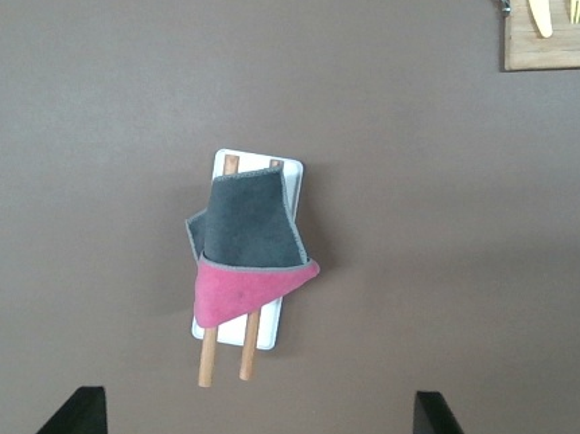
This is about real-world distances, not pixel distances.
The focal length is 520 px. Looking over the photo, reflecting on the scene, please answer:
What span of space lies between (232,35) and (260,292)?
0.305m

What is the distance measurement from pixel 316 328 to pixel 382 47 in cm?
35.1

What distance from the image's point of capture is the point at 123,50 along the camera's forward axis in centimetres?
62.0

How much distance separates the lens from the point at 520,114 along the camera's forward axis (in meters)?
0.618

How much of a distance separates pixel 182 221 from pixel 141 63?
193 mm

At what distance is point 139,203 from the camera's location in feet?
2.107

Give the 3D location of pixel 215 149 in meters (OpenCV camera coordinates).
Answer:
(-0.089, -0.081, 0.632)

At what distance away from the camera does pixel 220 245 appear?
517 millimetres

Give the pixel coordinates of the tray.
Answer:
[260, 159]

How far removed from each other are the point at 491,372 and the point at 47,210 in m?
0.595

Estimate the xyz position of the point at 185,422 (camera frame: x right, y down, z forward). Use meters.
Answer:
(-0.137, 0.269, 0.676)

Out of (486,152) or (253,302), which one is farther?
(486,152)

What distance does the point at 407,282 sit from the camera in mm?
646

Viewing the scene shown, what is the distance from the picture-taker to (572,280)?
0.640 meters

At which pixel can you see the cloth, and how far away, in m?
(249, 242), 0.520 m

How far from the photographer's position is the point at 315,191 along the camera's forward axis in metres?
0.635

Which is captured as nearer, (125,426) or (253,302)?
(253,302)

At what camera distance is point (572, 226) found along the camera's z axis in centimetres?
63.2
